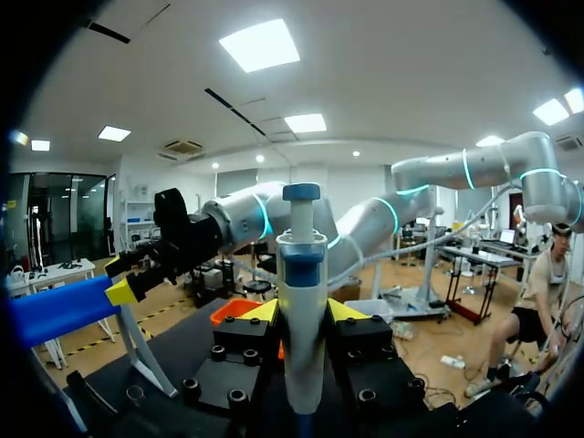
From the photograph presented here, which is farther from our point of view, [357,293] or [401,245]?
[401,245]

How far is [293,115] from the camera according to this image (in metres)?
2.588

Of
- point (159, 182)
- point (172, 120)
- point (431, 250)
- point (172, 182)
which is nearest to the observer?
point (431, 250)

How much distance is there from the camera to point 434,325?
1.496 metres

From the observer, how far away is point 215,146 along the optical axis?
12.057 feet

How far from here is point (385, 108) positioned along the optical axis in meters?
2.143

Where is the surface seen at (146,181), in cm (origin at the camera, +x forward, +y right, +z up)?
(350.2, -377.0, 114.5)

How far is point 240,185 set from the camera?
5.812 m

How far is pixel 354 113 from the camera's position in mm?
2441

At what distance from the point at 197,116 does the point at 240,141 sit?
4.587 feet

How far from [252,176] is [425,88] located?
5175 mm

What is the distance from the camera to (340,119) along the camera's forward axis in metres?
2.701

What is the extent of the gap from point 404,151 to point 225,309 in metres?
4.289

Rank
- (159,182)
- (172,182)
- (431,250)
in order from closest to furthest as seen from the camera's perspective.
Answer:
(431,250) → (159,182) → (172,182)

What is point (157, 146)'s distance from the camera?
9.780 ft

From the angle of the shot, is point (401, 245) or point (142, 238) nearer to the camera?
point (142, 238)

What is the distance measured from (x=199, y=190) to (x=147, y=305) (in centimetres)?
448.8

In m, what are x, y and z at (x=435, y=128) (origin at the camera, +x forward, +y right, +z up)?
(2.344, 2.251, 1.675)

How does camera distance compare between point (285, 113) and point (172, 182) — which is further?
point (172, 182)

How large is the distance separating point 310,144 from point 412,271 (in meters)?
3.320

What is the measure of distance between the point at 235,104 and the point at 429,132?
3175mm

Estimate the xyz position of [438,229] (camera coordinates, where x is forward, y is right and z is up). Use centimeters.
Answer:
(358.5, 309.2, -3.2)

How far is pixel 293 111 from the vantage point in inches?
97.66
